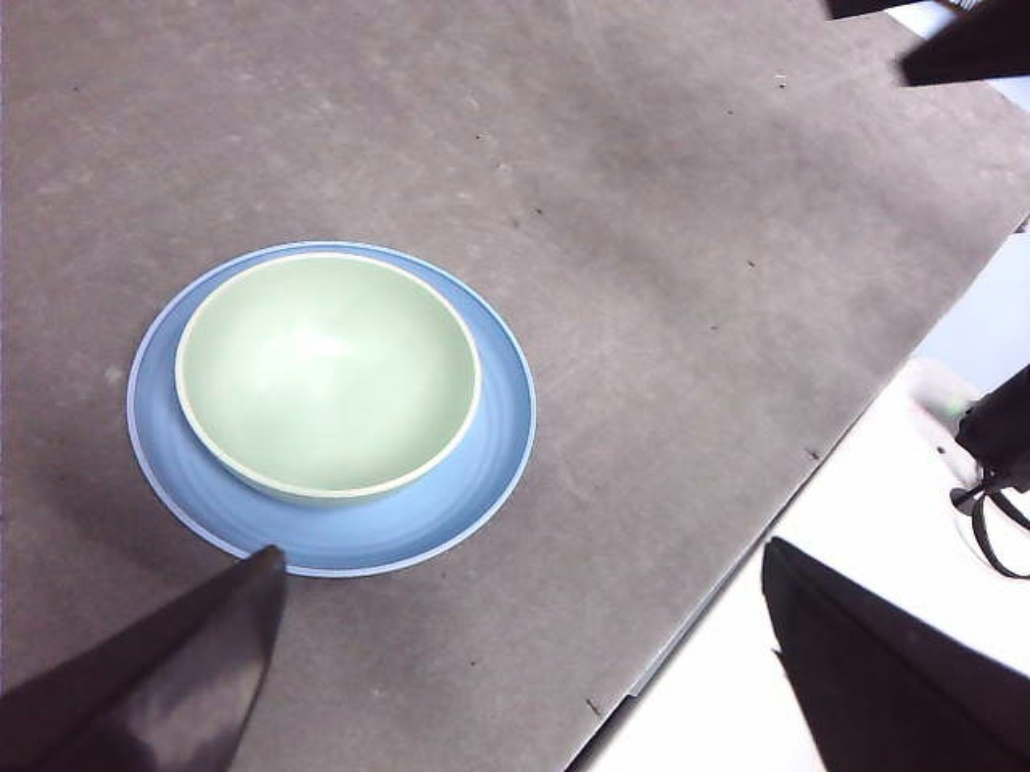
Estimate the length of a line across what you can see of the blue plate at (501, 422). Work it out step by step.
Actual size ≈ 20.4 cm
Opposite edges: (127, 409), (535, 409)
Size in pixels = 535 - 127 = 408 px
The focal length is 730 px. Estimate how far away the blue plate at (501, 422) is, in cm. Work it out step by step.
Depth = focal length * actual size / size in pixels = 730 * 20.4 / 408 = 36.5 cm
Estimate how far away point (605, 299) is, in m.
0.489
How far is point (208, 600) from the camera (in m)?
0.101
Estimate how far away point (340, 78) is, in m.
0.545
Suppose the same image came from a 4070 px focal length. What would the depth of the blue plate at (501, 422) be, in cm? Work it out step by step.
Depth = focal length * actual size / size in pixels = 4070 * 20.4 / 408 = 203.5 cm
